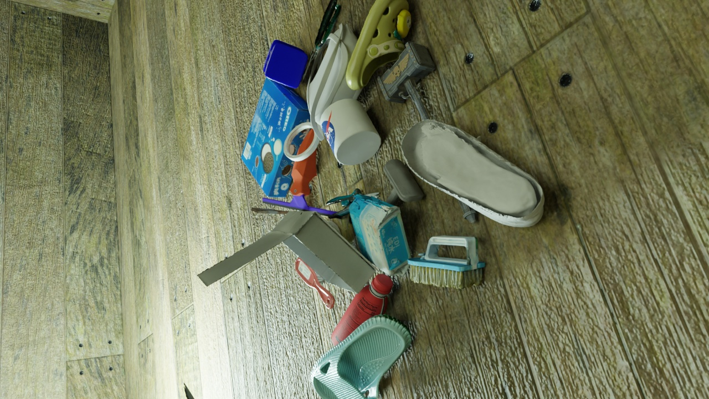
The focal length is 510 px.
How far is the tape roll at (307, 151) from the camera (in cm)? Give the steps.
Edge pixels: (313, 128), (285, 156)
Real size parallel to the image plane ~ 8.6 cm
Apparent size = sqrt((313 - 285)**2 + (156 - 128)**2) = 40 px
Distance = focal length * real size / apparent size = 510 * 8.6 / 40 = 109.7 cm
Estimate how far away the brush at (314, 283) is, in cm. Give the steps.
Edge pixels: (295, 261), (333, 304)
Real size parallel to the image plane ~ 12.5 cm
Apparent size = sqrt((333 - 295)**2 + (304 - 261)**2) = 57 px
Distance = focal length * real size / apparent size = 510 * 12.5 / 57 = 111.8 cm
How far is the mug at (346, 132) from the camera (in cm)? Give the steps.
Edge pixels: (335, 102), (365, 161)
Real size parallel to the image plane ~ 12.9 cm
Apparent size = sqrt((365 - 335)**2 + (161 - 102)**2) = 66 px
Distance = focal length * real size / apparent size = 510 * 12.9 / 66 = 99.7 cm
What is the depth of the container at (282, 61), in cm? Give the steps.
Edge pixels: (266, 57), (304, 72)
Real size parallel to the image plane ~ 9.3 cm
Apparent size = sqrt((304 - 266)**2 + (72 - 57)**2) = 41 px
Distance = focal length * real size / apparent size = 510 * 9.3 / 41 = 115.7 cm
